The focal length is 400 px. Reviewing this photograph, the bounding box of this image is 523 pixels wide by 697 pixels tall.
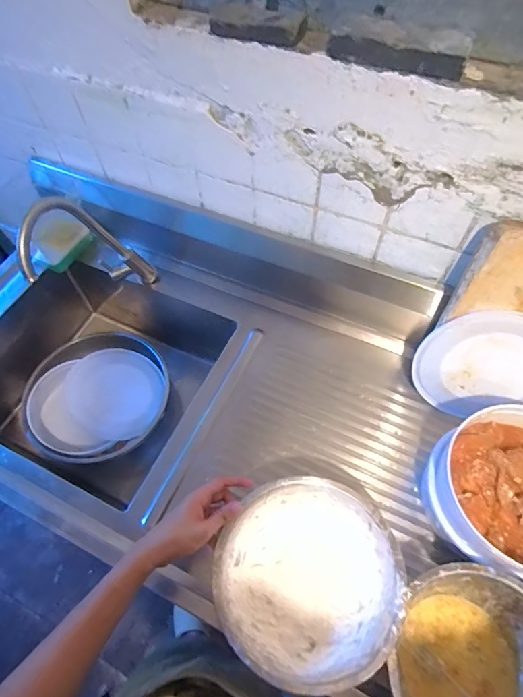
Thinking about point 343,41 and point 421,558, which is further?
point 421,558

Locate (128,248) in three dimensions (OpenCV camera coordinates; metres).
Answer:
(-0.254, -0.189, 0.768)

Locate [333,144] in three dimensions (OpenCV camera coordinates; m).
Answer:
(0.097, -0.277, 0.562)

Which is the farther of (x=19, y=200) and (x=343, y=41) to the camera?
(x=19, y=200)

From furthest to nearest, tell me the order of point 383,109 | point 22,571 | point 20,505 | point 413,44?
point 22,571 > point 20,505 > point 383,109 > point 413,44

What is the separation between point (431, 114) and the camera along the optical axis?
0.48 metres

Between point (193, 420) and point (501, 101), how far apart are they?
1.967 feet

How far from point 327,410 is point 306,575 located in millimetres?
261

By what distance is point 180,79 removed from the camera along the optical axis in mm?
600

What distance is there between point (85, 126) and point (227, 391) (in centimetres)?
54.7

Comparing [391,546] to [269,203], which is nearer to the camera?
[391,546]

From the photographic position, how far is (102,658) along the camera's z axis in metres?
1.10

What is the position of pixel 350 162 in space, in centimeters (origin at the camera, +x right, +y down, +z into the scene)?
(12.3, -25.7, 57.2)

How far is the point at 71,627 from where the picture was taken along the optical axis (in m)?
0.40

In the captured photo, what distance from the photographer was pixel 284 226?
0.73 m

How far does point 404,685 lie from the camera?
49.7 cm

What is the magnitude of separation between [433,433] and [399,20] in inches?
22.45

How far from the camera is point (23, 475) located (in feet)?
2.14

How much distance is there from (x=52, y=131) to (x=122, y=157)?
16.9cm

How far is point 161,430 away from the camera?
87.6 cm

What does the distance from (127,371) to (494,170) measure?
2.389 ft

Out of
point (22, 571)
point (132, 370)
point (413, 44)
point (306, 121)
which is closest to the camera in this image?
point (413, 44)

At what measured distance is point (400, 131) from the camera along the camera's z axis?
20.24 inches
